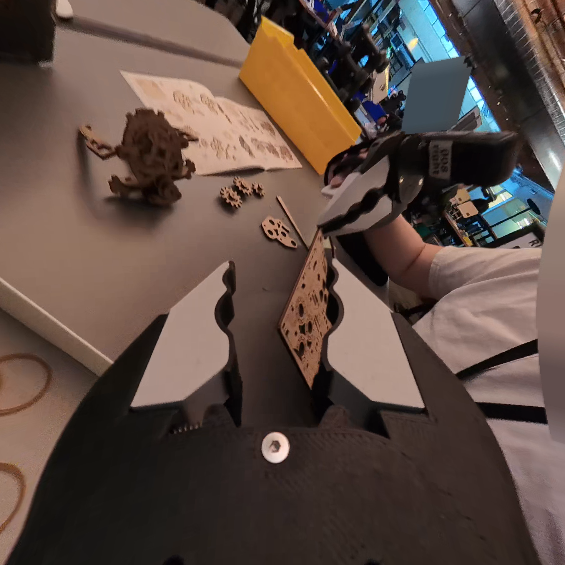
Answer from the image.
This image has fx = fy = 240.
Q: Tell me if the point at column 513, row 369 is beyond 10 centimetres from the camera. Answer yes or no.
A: yes
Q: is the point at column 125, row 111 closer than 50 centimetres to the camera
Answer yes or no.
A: yes
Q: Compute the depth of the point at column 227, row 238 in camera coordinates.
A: That's 26.5 centimetres.
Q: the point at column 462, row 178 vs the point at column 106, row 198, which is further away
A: I'd go with the point at column 462, row 178.
